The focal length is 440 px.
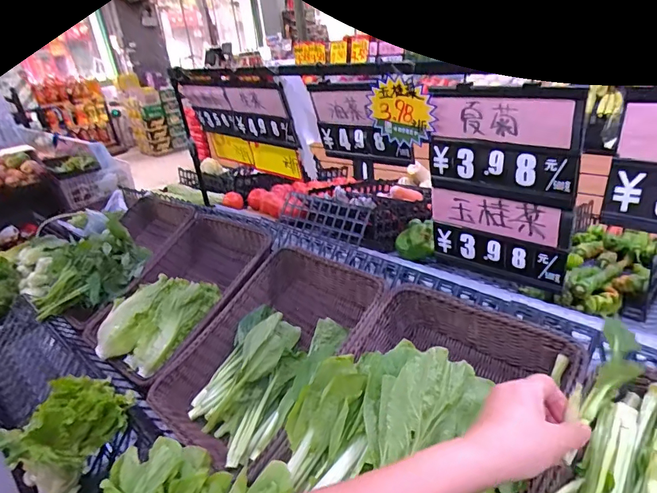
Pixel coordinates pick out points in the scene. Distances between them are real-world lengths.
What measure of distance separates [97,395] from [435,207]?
61.2cm

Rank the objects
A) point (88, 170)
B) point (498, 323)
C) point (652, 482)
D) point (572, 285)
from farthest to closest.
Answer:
point (88, 170)
point (572, 285)
point (498, 323)
point (652, 482)

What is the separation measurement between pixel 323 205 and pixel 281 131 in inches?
8.70

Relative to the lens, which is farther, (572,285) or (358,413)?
(572,285)

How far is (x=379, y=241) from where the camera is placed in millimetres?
1085

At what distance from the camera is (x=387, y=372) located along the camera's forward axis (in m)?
0.54

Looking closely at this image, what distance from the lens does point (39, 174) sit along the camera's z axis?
2.11m

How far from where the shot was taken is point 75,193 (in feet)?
7.30

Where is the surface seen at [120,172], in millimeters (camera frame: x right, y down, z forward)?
(-1139, -407, 2432)

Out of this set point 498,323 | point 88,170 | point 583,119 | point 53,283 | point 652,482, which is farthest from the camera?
point 88,170

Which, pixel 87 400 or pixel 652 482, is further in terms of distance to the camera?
pixel 87 400

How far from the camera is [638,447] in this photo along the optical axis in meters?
0.47

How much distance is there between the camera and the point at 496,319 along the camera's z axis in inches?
24.06

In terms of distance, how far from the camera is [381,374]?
53.7 cm

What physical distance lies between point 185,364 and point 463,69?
66.0 centimetres

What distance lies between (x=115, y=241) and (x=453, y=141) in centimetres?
79.2

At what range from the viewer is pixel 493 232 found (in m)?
0.72

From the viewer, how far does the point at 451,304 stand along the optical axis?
0.65m

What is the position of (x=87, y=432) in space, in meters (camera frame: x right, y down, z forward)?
(-0.358, 0.276, 0.658)

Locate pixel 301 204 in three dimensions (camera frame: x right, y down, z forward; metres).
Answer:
(-0.072, -0.111, 1.174)

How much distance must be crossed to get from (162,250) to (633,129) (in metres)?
0.91

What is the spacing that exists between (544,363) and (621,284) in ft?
1.13
